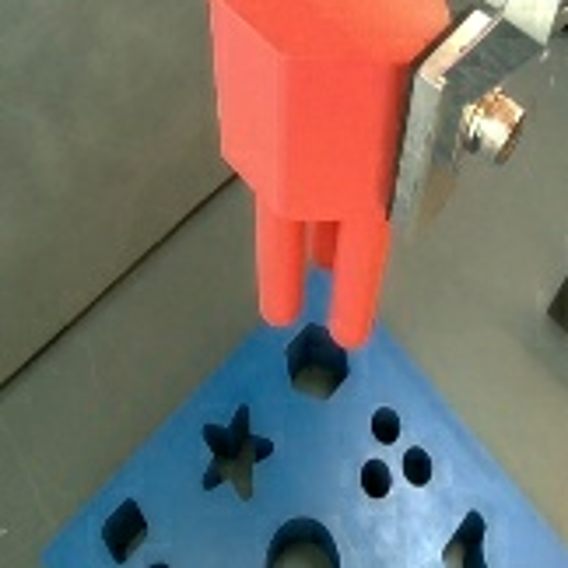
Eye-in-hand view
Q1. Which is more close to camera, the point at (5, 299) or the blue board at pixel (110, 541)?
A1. the blue board at pixel (110, 541)

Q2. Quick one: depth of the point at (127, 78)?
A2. approx. 42.8 centimetres

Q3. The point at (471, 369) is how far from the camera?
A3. approx. 41.2 centimetres

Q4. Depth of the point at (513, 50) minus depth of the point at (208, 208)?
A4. approx. -38.2 centimetres

